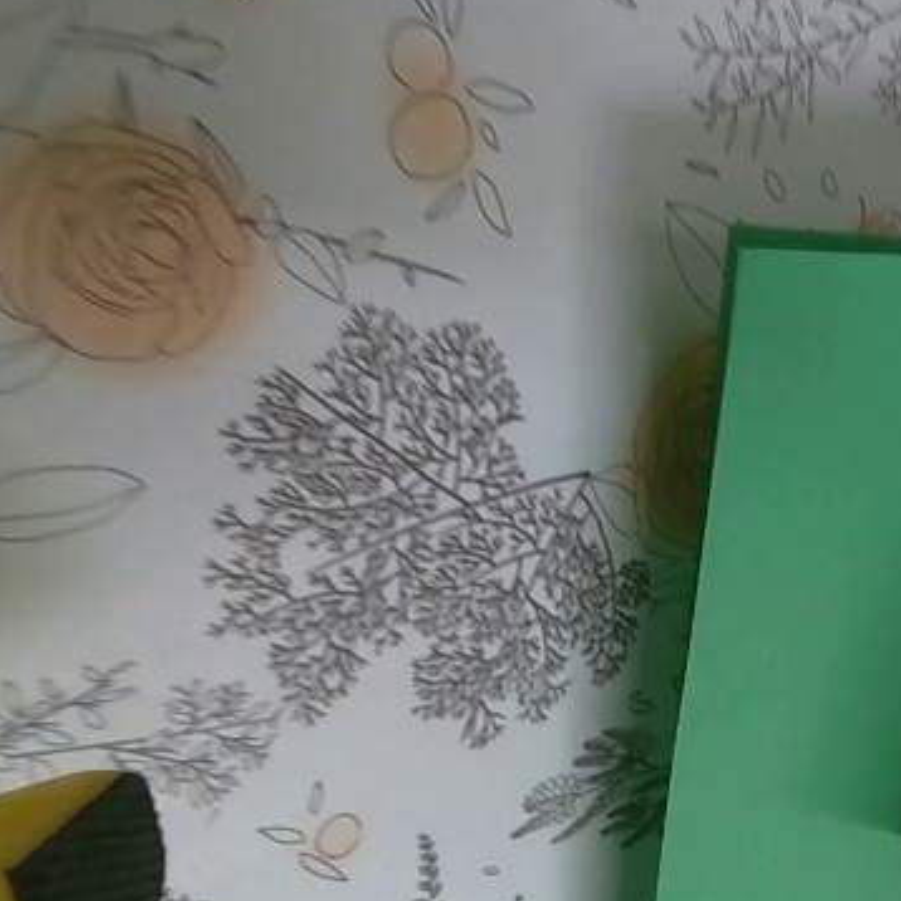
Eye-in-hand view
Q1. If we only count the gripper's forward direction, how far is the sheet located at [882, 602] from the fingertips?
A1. 0.064 metres

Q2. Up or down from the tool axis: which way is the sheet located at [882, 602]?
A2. down

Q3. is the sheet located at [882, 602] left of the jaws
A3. no

